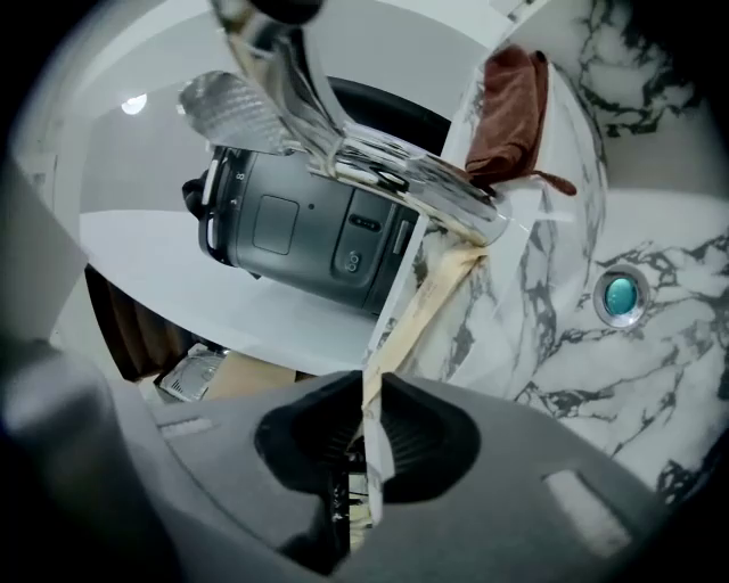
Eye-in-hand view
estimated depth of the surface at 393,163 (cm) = 9.2
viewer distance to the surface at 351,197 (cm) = 44.0
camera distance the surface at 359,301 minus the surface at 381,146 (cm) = 48.2
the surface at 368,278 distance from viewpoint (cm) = 51.8
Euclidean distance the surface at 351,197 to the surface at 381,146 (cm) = 39.5
